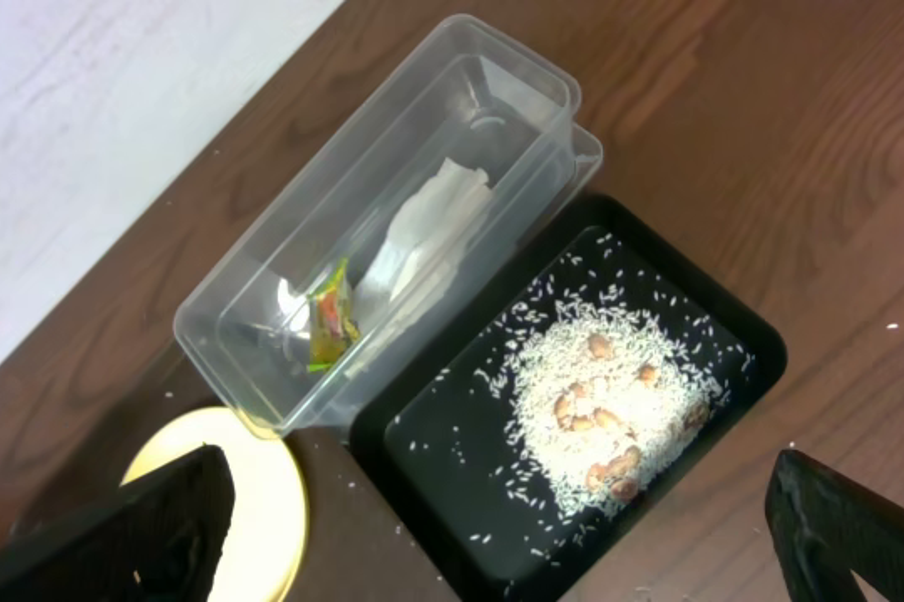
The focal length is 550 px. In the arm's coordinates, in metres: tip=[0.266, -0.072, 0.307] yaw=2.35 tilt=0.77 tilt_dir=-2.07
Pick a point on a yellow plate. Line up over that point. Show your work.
Yellow plate: pixel (268, 524)
Where the gripper would land: (612, 473)
Gap right in the picture ≈ -0.275 m
Gap up in the picture ≈ -0.042 m
Picture right, in the arm's axes = (cos(yaw), sin(yaw)) = (cos(2.35), sin(2.35)) = (-0.703, 0.711)
Picture up, in the arm's axes = (-sin(yaw), cos(yaw)) = (-0.711, -0.703)
Move = gap right · picture right + gap up · picture up = -0.275 · (-0.703, 0.711) + (-0.042) · (-0.711, -0.703) = (0.223, -0.166) m
Target = tip + move = (0.266, -0.072) + (0.223, -0.166) = (0.489, -0.238) m
Length of the move = √(0.223² + (-0.166)²) = 0.278 m
Lined up already (within 0.02 m)? 0.278 ≥ 0.02, so no
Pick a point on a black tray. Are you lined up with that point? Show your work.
Black tray: pixel (436, 410)
Where the gripper would land: (612, 473)
Gap right in the picture ≈ -0.134 m
Gap up in the picture ≈ 0.047 m
Picture right, in the arm's axes = (cos(yaw), sin(yaw)) = (cos(2.35), sin(2.35)) = (-0.703, 0.711)
Picture up, in the arm's axes = (-sin(yaw), cos(yaw)) = (-0.711, -0.703)
Move = gap right · picture right + gap up · picture up = -0.134 · (-0.703, 0.711) + 0.047 · (-0.711, -0.703) = (0.061, -0.128) m
Target = tip + move = (0.266, -0.072) + (0.061, -0.128) = (0.327, -0.200) m
Length of the move = √(0.061² + (-0.128)²) = 0.142 m
Lined up (within 0.02 m)? 0.142 ≥ 0.02, so no
